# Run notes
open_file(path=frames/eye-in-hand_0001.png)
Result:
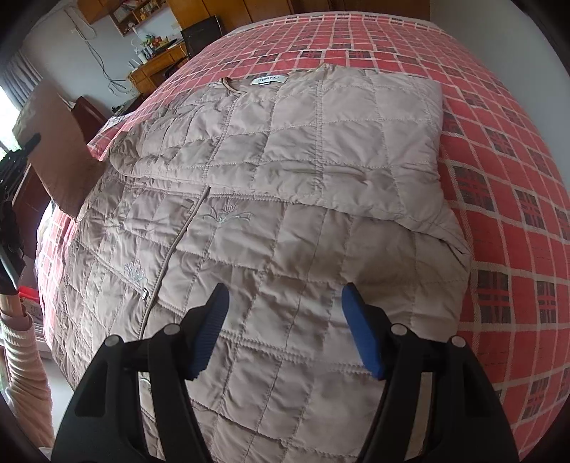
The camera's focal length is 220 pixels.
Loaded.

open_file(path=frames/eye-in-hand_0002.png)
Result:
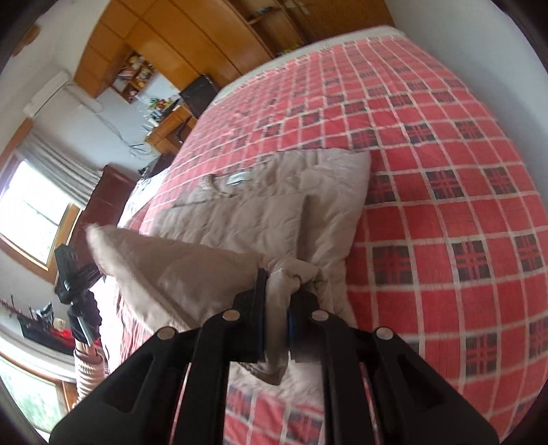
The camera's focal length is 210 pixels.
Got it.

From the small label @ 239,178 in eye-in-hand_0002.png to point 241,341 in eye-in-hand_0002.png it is 0.350 m.
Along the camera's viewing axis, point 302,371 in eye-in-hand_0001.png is 0.112 m out.
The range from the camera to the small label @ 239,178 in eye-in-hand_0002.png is 0.389 m.
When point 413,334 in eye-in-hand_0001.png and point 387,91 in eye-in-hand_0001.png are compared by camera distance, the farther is point 387,91 in eye-in-hand_0001.png.
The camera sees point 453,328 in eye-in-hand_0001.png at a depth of 0.095 m.
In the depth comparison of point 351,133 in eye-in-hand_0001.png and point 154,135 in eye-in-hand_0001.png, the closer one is point 351,133 in eye-in-hand_0001.png.
